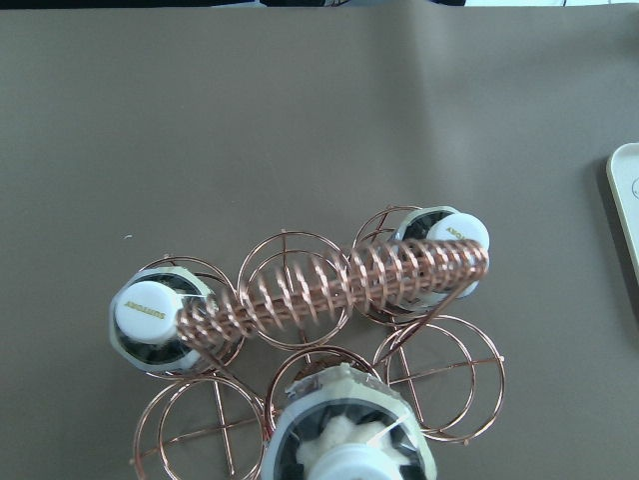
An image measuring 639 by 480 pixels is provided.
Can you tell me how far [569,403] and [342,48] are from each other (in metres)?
0.408

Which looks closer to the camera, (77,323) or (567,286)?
(77,323)

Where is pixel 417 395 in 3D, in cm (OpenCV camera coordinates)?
(8.5, 13.3, 40.5)

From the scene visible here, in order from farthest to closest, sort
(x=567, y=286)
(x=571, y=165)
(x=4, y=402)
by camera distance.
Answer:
(x=571, y=165) → (x=567, y=286) → (x=4, y=402)

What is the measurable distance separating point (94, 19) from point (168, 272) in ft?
1.233

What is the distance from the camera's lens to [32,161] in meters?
0.435

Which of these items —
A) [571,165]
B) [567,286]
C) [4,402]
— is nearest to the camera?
[4,402]

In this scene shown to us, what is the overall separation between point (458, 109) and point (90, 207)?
375mm

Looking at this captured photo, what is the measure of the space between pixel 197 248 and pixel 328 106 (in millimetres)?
194

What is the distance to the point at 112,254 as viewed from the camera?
0.418 m

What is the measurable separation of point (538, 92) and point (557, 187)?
0.108 meters

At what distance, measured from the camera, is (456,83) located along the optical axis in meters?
0.489

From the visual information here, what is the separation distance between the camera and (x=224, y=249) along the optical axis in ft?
1.399

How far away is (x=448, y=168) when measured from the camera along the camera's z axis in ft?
1.522

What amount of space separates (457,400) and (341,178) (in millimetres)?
228

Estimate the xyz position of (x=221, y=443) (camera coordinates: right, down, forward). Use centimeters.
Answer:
(-8.2, 16.6, 38.4)

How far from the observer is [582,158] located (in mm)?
477

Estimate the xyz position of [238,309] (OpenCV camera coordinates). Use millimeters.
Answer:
(-36, 30, 206)

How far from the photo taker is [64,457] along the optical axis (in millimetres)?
373

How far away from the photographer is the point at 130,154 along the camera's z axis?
0.444 meters

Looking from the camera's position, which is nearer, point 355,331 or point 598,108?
point 355,331

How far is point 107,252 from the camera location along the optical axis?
418 millimetres

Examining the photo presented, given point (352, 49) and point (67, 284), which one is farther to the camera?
point (352, 49)
